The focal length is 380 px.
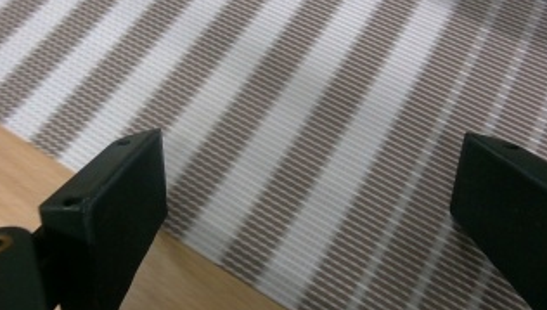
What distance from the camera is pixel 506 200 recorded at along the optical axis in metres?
0.074

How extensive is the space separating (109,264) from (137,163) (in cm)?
2.0

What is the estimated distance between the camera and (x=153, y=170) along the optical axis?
83 millimetres

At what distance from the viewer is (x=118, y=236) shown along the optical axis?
0.069 m

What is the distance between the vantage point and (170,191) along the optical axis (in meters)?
0.107

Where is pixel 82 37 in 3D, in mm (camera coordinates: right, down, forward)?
(-65, -40, 124)

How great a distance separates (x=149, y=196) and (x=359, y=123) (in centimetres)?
6.3

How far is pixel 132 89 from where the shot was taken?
0.117 meters

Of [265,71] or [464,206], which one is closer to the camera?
[464,206]

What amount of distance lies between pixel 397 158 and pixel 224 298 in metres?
0.061

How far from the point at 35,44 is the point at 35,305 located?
0.352 ft

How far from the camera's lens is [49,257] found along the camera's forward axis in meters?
0.061

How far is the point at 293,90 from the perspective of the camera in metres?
0.116

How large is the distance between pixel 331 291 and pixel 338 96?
0.183ft

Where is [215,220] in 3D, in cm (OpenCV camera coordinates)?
(-1.6, 1.8, 10.4)

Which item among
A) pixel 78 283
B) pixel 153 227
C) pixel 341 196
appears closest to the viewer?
pixel 78 283

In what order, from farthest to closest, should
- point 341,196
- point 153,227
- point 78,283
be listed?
point 341,196 → point 153,227 → point 78,283

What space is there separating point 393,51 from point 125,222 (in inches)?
3.70

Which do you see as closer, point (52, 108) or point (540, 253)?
point (540, 253)

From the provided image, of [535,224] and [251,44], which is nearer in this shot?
[535,224]

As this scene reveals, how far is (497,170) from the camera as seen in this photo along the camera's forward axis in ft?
0.247

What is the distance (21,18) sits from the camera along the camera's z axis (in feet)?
0.417

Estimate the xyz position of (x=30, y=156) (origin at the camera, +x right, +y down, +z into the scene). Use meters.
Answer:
(-0.072, 0.000, 0.111)
